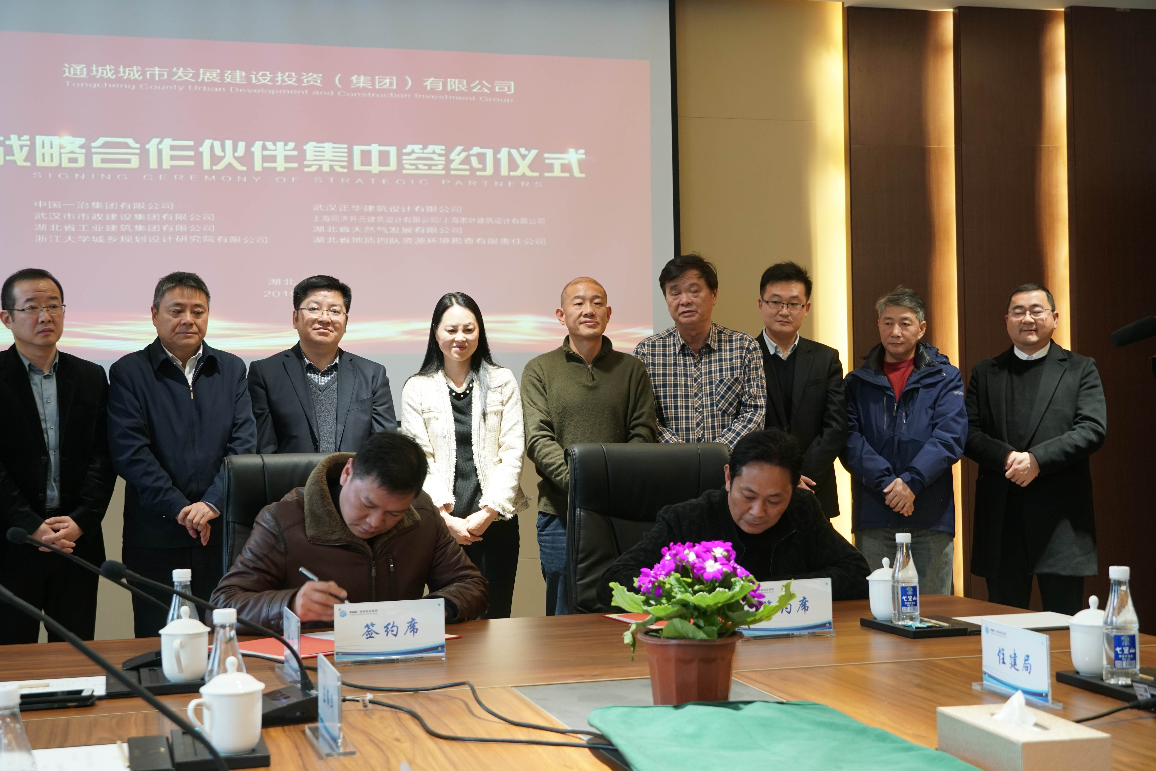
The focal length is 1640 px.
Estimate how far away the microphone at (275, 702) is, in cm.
250.9
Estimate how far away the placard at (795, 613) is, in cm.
333.7
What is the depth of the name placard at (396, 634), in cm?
308.9
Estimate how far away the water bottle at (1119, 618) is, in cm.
262.3
